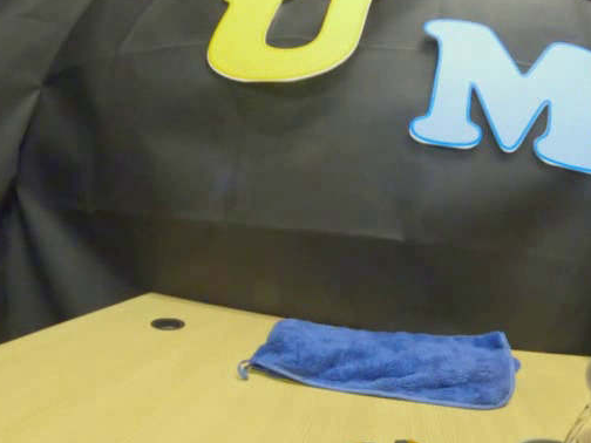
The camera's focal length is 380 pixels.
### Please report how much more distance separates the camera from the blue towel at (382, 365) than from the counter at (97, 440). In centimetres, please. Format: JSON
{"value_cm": 20.5}

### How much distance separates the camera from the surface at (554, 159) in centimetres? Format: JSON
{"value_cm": 59.9}

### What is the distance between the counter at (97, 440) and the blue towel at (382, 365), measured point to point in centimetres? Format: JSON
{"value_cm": 37.6}

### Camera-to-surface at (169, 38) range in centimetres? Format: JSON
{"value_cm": 73.1}

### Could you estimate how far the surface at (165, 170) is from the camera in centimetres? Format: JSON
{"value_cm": 75.0}

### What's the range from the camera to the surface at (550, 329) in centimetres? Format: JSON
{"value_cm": 59.3}

